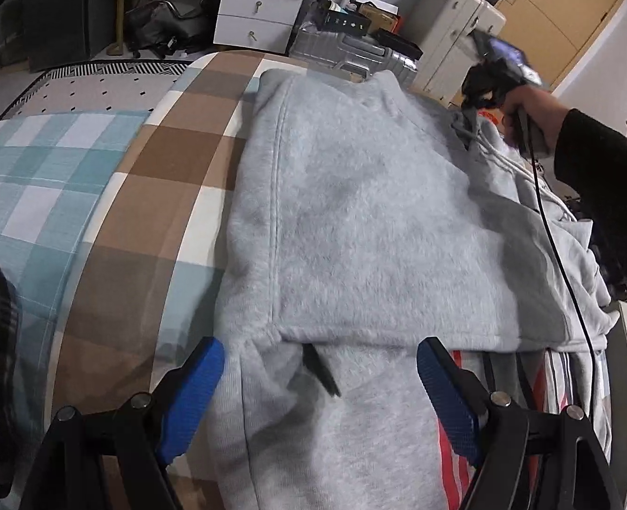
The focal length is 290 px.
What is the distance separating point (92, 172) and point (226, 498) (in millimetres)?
351

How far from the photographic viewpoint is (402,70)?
836 millimetres

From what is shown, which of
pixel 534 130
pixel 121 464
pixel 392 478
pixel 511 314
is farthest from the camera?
pixel 534 130

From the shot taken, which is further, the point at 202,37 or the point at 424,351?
the point at 202,37

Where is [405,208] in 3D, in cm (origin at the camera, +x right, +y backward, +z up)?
(6.6, -20.0, 3.4)

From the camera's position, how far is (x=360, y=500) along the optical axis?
4.65 inches

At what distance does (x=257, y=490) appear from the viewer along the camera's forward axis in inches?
4.00

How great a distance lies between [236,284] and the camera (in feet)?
0.46

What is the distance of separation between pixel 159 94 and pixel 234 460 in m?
1.15

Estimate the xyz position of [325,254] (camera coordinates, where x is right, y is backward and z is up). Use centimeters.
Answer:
(0.6, -16.1, 0.0)

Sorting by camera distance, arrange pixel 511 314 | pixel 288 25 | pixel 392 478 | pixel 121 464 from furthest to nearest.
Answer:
pixel 288 25 > pixel 511 314 > pixel 392 478 > pixel 121 464

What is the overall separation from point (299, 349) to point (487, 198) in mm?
253

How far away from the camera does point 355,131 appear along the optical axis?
230 millimetres

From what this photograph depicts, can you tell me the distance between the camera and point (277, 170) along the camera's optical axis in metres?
0.19

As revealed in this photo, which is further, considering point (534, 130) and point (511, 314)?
point (534, 130)

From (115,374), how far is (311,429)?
0.11m

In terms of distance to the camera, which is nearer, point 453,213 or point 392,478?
point 392,478

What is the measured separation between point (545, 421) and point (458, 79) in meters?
1.50

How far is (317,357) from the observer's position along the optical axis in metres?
0.15

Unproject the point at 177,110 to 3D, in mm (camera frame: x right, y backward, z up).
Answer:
(-128, -227, 136)

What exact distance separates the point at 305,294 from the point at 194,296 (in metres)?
0.07

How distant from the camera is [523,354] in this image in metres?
0.19

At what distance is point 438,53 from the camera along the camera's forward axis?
1.00m
